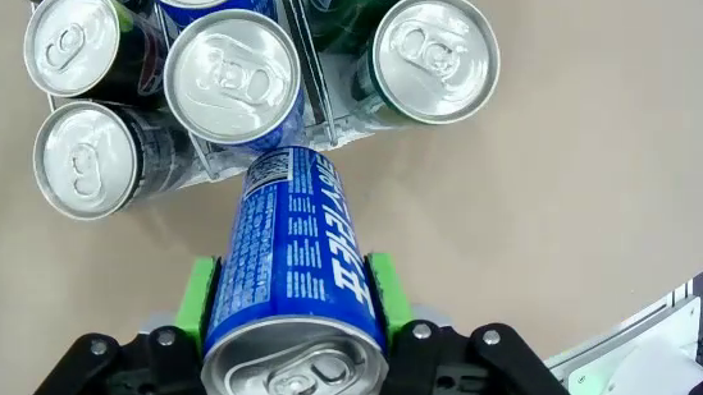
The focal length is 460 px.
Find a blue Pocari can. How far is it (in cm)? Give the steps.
Position in the image: (232, 82)
Opposite edges: (230, 10), (235, 147)
Size in pixels = √((235 - 230)² + (147 - 10)²) = 137 px
Real size ≈ 5.2 cm
Depth = focal length × real size / size in pixels = 460 × 5.2 / 137 = 17.5 cm
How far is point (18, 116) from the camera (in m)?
0.314
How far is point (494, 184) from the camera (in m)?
0.314
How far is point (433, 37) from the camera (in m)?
0.171
